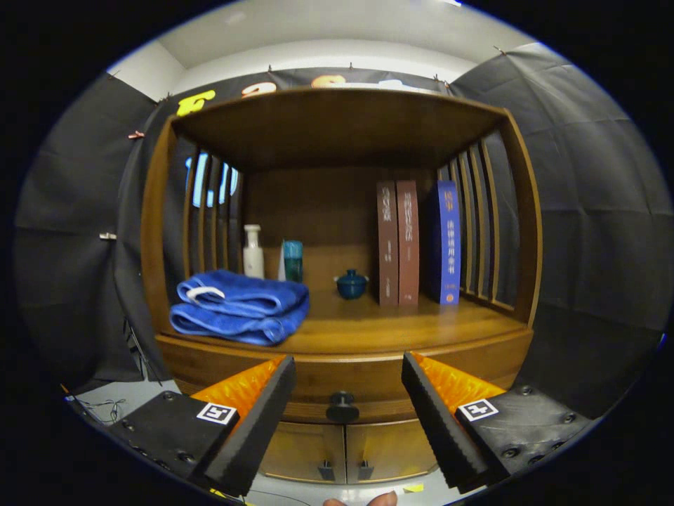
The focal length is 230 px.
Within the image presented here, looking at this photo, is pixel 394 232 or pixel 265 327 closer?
pixel 265 327

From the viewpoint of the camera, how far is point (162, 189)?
0.261m

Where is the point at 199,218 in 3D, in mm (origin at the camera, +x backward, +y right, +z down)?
(-380, -264, -79)

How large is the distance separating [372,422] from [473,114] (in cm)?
53.3

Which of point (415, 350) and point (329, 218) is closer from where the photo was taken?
point (415, 350)

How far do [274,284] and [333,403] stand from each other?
21.6 centimetres

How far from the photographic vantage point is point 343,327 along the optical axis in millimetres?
314

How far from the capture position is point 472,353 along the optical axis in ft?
0.699

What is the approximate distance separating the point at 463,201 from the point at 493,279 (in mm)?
203

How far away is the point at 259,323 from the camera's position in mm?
252

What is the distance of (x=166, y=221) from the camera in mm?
881

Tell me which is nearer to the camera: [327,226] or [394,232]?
[394,232]

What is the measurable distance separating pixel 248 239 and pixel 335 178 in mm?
285

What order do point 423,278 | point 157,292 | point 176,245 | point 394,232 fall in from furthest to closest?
point 176,245
point 423,278
point 394,232
point 157,292

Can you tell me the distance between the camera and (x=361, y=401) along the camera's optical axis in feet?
0.721

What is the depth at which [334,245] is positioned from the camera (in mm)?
575

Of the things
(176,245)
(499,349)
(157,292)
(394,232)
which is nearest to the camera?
(499,349)

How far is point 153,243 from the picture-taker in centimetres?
25.4

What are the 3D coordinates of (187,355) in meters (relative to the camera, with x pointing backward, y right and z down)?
(-0.228, -0.201, 0.151)

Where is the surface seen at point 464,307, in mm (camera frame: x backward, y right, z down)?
(-360, 230, 111)

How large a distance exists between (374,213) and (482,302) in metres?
0.351

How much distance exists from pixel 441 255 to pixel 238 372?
1.293 ft

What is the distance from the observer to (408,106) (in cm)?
26.3
